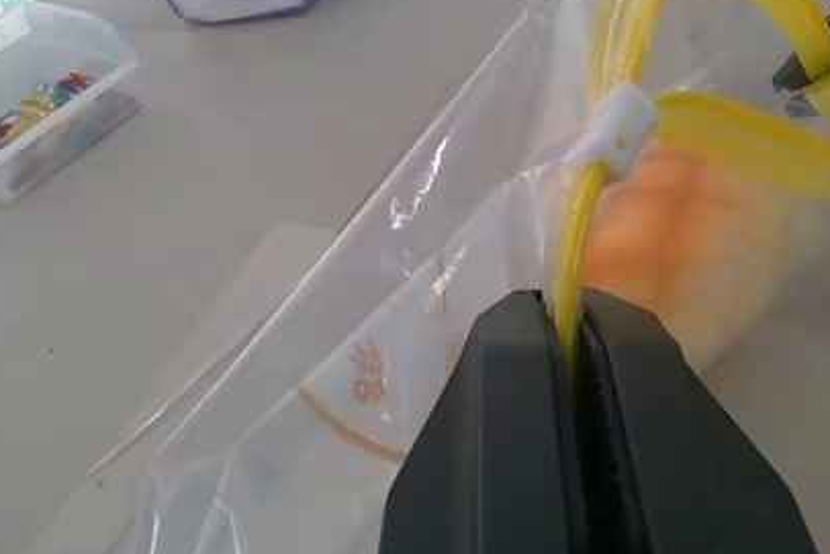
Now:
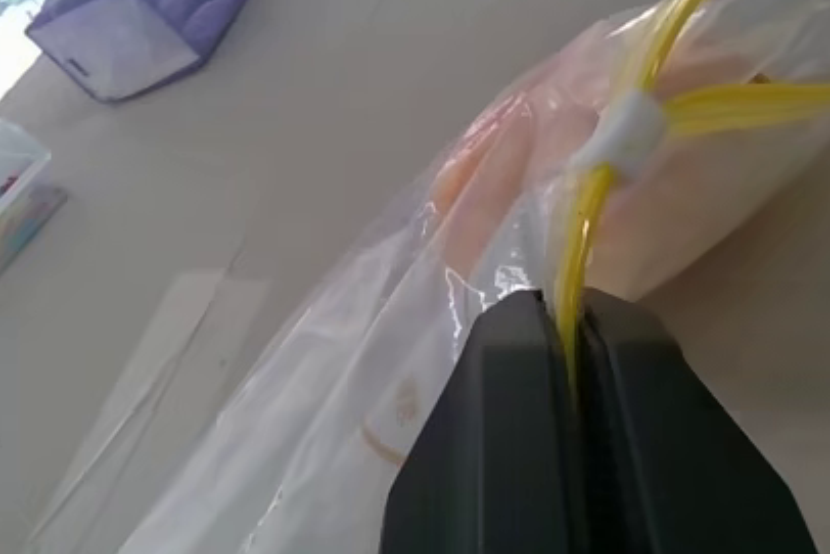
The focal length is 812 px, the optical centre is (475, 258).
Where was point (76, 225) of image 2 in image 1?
[149, 143]
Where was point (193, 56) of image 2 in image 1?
[298, 0]
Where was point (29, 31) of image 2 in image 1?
out of view
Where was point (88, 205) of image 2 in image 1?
[165, 125]
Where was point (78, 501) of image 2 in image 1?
[153, 438]
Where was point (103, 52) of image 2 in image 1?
out of view
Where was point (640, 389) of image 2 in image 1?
on the gripper
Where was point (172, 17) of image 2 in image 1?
out of view
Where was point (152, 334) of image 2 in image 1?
[242, 280]
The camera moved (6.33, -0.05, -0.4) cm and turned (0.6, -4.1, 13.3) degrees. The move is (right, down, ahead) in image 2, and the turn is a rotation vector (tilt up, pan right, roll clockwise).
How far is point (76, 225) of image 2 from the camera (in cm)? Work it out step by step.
Match in image 1: (149, 143)
Lens distortion: small
Without the rotation = (149, 143) rotated by (-0.6, 4.1, -13.3) degrees = (198, 224)
Shift in x = 198 - 76 = 122 px
Pixels from centre = 198 - 475 = -277 px
Depth = (focal length * move right - pixels from centre * move ahead) / shift = (812 * 6.33 - (-277) * (-0.4)) / 122 = (5139.96 - 110.8) / 122 = 5029.16 / 122 = 41.2 cm
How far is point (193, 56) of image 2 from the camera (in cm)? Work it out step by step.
Match in image 1: (298, 0)
Lens distortion: small
Without the rotation = (298, 0) rotated by (-0.6, 4.1, -13.3) degrees = (306, 53)
Shift in x = 306 - 193 = 113 px
Pixels from centre = 306 - 475 = -169 px
Depth = (focal length * move right - pixels from centre * move ahead) / shift = (812 * 6.33 - (-169) * (-0.4)) / 113 = (5139.96 - 67.6) / 113 = 5072.36 / 113 = 44.9 cm
